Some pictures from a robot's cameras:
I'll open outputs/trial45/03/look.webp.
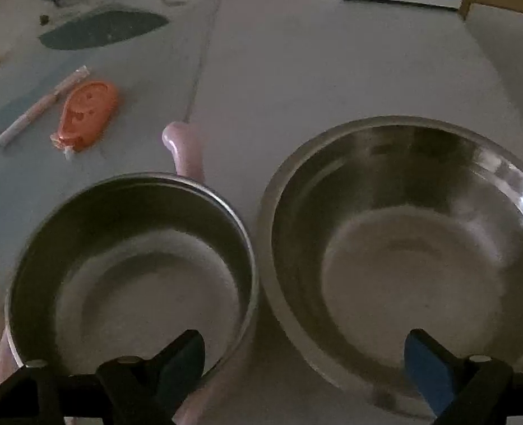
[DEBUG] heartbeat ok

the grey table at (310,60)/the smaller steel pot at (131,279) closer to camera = smaller steel pot
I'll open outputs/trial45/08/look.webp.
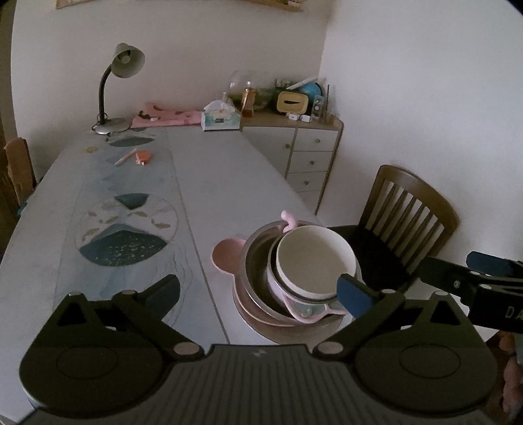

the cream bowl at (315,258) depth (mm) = 336
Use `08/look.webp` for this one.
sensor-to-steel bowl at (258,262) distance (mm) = 362
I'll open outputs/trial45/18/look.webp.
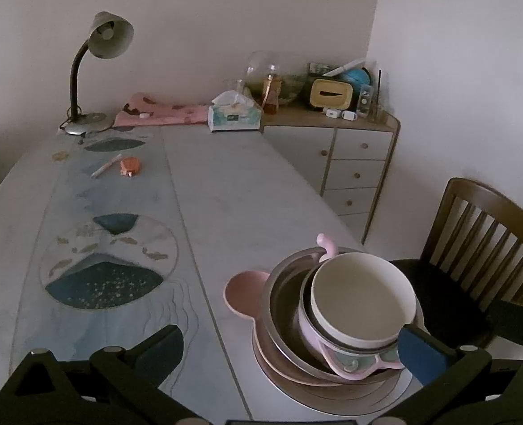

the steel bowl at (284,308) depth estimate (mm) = 357
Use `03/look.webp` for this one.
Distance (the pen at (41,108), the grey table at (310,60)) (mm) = 277
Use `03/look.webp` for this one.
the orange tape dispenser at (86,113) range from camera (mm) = 347
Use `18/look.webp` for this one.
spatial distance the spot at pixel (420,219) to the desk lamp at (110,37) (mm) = 1309
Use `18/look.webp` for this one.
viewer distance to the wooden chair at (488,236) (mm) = 923
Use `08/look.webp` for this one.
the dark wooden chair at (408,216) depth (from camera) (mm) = 967
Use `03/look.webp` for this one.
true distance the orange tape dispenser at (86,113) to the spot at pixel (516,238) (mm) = 353
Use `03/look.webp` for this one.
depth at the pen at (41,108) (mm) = 375
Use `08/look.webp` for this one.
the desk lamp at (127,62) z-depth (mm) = 730
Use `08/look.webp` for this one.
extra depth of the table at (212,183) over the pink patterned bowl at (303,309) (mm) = 380
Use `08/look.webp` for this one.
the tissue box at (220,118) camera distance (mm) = 984
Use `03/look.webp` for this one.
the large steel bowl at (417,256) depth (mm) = 255
